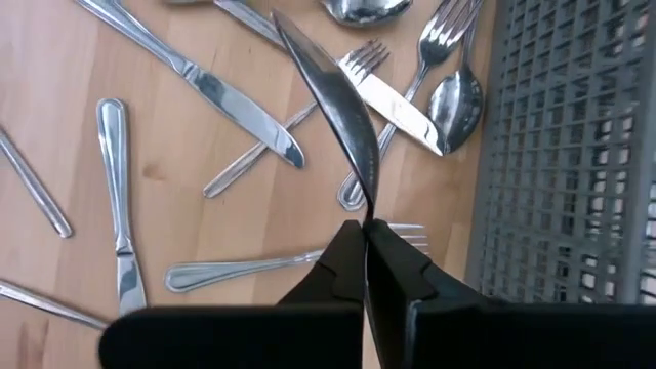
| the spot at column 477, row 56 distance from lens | 25.3 cm |
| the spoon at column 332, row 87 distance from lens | 10.3 cm |
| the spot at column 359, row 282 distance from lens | 6.6 cm |
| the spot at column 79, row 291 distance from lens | 24.0 cm |
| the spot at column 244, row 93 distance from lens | 24.3 cm |
